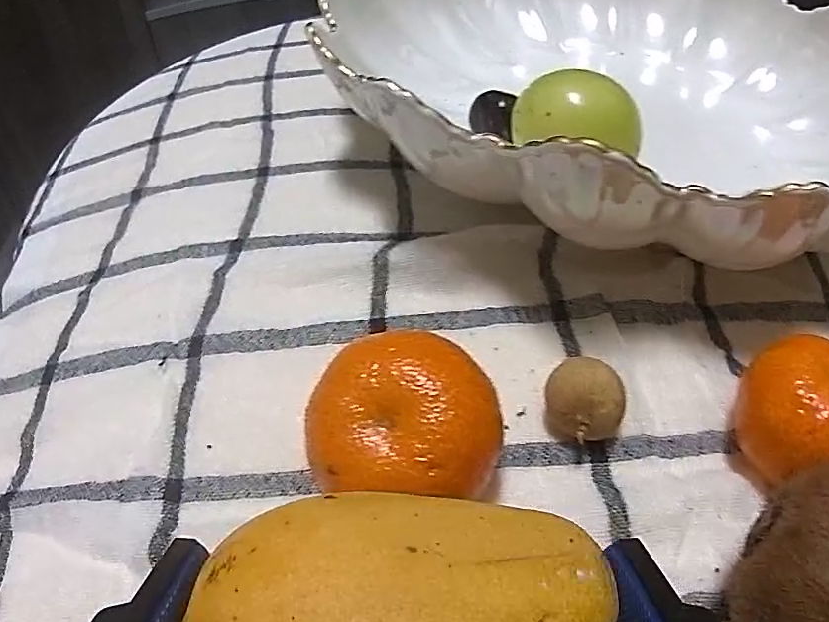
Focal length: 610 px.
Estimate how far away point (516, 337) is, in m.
0.192
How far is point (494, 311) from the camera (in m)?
0.199
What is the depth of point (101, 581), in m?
0.146
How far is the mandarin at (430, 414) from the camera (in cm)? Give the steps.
Real size: about 4.6 cm
Endpoints: (305, 409), (502, 417)
Size in pixels = sqrt((502 - 305)^2 + (417 - 409)^2) = 197 px
Depth = focal length * real size / size in pixels = 610 * 4.6 / 197 = 14.2 cm
